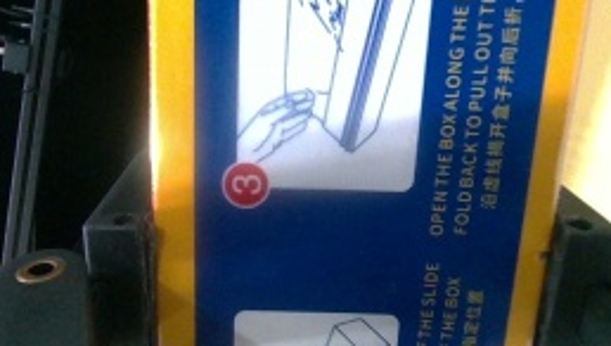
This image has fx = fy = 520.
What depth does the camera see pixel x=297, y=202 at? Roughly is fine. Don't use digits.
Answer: seventy-eight millimetres
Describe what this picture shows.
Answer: A blue package with yellow edges, printed with numbered opening instructions and line drawings, sits between dark gripper parts.
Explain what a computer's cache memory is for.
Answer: Cache memory keeps frequently used data close to the processor so it can be reached faster.
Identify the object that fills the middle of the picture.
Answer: It is a blue and yellow package printed with instructions in English and Chinese.
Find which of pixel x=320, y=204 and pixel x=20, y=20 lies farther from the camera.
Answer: pixel x=20, y=20
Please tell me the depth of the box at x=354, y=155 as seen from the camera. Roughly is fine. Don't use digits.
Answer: seventy-six millimetres
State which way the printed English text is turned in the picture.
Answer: The text is turned on its side, reading from bottom to top.
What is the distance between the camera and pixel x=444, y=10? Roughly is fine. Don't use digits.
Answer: seventy-one millimetres
